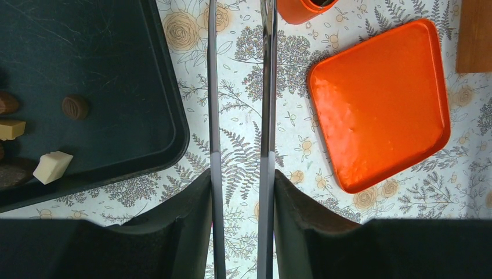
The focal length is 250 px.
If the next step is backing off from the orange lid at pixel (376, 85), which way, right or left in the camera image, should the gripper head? left
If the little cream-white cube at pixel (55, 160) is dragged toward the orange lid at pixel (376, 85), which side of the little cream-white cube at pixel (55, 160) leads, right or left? right
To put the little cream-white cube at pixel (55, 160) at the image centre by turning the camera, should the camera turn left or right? left
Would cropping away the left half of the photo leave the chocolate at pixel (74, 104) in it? no
